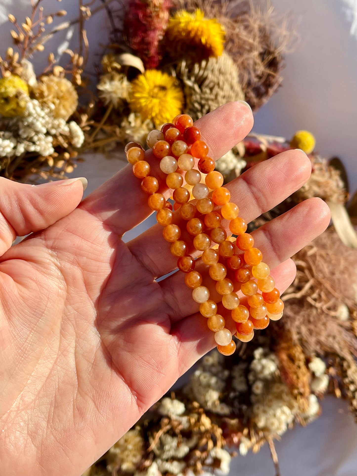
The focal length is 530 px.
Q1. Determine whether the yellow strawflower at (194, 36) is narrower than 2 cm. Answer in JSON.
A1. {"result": false}

